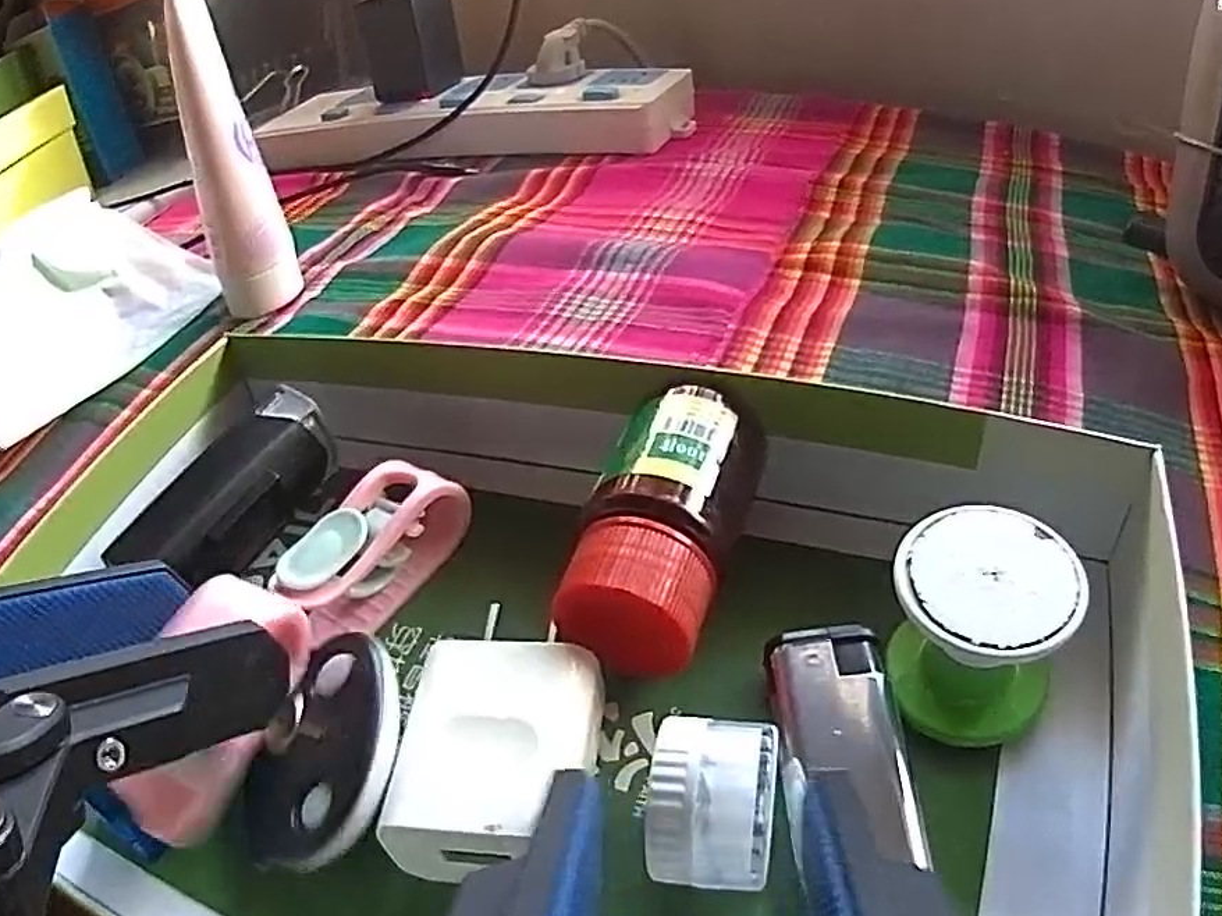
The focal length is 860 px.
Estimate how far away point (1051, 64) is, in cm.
38.5
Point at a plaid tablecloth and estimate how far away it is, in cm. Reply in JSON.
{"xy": [671, 233], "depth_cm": 30.6}
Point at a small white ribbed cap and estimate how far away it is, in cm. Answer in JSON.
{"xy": [713, 803], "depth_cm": 12.1}
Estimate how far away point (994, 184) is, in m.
0.338
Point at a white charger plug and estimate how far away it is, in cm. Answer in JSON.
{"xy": [490, 748], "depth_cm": 13.5}
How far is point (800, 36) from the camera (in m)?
0.440
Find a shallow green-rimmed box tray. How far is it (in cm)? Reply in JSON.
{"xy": [1144, 734], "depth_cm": 13.3}
